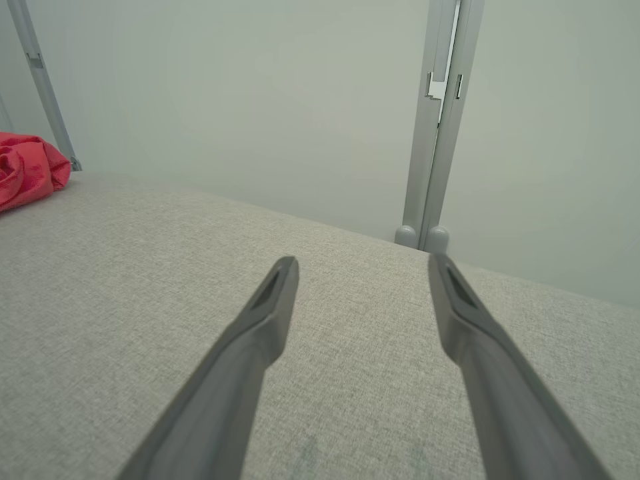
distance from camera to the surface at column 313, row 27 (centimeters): 51.7
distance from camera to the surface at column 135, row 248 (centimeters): 28.8
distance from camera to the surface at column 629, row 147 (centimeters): 39.7
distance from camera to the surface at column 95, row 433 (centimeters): 15.2
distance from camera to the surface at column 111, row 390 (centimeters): 17.1
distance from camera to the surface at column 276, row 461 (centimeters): 13.7
